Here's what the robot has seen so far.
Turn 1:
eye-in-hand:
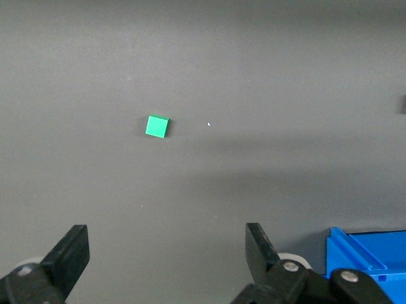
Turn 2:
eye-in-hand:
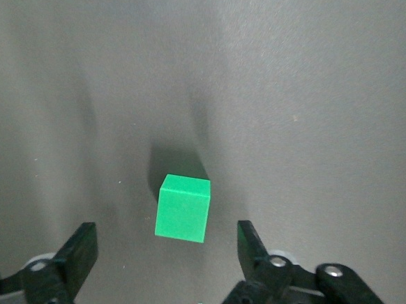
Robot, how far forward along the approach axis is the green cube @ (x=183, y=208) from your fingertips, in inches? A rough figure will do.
1 in.
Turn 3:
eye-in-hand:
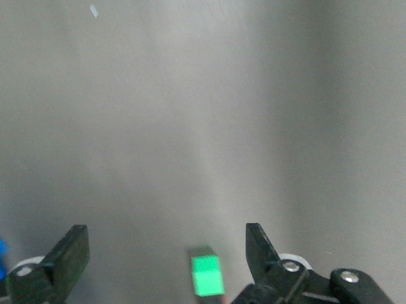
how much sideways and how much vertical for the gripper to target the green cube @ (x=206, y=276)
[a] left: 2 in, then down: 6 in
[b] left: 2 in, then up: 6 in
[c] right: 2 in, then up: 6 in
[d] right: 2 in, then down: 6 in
d
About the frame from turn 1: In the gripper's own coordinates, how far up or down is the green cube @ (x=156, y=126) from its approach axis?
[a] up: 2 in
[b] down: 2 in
a
